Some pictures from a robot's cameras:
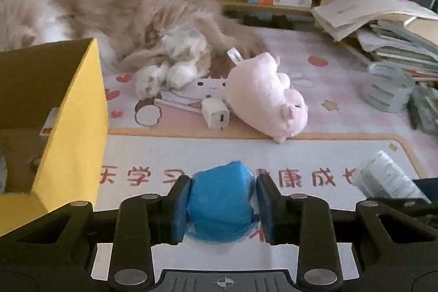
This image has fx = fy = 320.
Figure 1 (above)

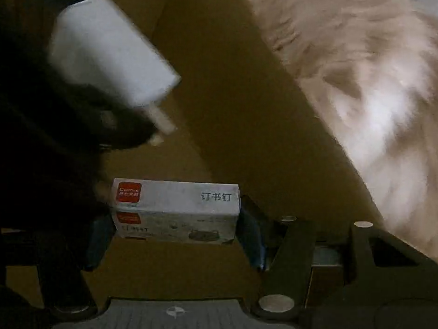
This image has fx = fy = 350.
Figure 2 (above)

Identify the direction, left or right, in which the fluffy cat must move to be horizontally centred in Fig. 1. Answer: right
